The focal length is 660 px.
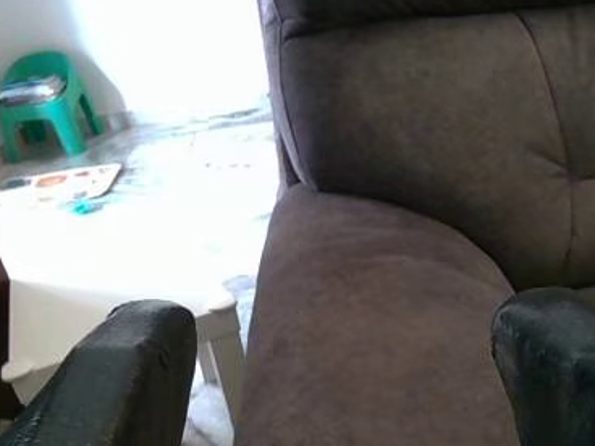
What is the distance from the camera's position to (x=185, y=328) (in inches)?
3.90

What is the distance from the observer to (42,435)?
2.43 inches

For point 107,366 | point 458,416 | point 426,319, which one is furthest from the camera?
point 426,319

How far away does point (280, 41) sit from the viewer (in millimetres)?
776

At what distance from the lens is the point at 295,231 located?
71.0 cm

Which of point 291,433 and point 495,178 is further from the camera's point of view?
point 495,178

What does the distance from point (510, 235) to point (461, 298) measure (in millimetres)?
204

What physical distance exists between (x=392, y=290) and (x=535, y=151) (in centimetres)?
28.6

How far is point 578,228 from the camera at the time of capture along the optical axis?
2.422 feet

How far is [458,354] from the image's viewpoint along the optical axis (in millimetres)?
463

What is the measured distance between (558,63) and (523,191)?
0.142m

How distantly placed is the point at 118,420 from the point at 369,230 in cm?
62.0

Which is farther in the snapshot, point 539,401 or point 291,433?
point 291,433

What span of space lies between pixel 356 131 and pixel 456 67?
12.7 cm

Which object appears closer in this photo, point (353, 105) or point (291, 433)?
point (291, 433)

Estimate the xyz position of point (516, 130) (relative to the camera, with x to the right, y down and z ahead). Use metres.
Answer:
(0.237, -0.100, 0.722)

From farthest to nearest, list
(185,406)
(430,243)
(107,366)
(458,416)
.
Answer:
(430,243) > (458,416) > (185,406) > (107,366)

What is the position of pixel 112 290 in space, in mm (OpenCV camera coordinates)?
(-298, 107, 1052)

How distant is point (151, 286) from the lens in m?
1.044

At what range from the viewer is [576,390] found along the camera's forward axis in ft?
0.235

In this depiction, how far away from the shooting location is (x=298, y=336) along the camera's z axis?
19.97 inches

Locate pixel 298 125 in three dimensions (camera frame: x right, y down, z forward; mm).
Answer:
(0, -111, 765)

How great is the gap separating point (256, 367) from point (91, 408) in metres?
0.454
